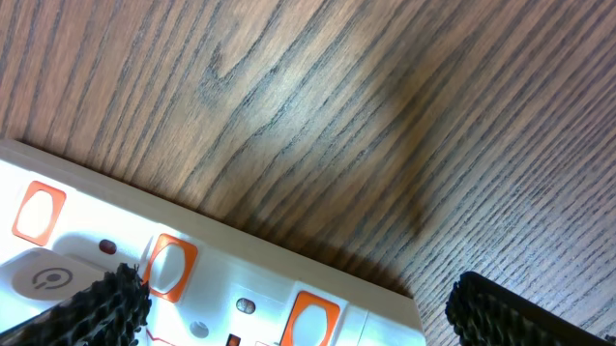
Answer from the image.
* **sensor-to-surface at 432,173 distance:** 11 centimetres.
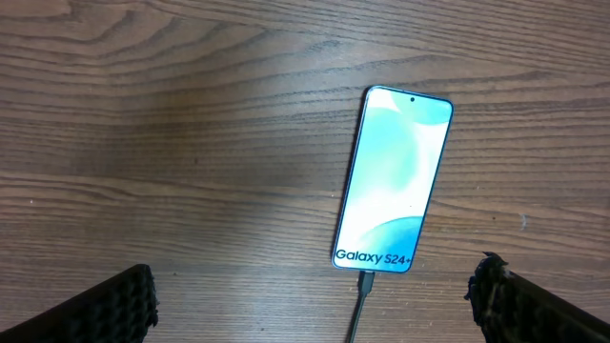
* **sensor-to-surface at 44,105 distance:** 22 centimetres.
